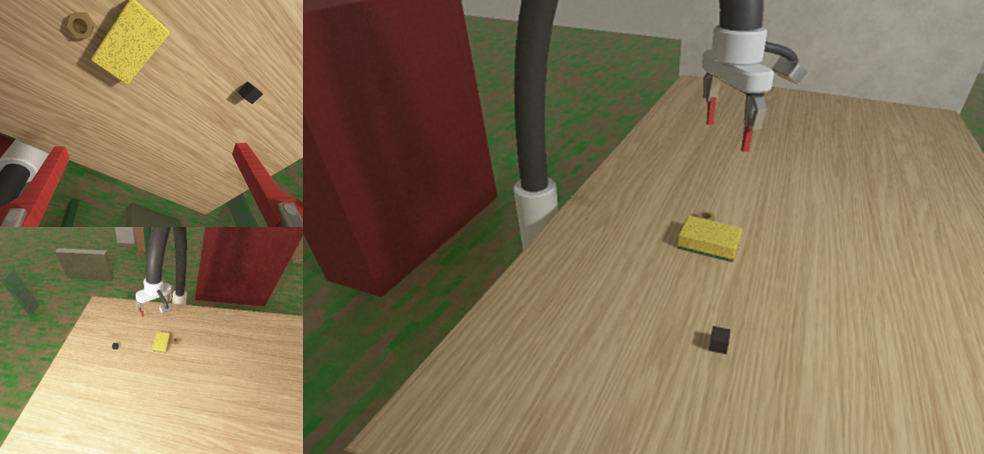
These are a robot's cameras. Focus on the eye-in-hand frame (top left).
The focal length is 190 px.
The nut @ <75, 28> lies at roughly 10.8 inches from the camera.
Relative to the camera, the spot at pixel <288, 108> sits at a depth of 15.6 inches.
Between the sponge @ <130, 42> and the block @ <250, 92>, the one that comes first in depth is the sponge.
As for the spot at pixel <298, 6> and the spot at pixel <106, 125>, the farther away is the spot at pixel <106, 125>.
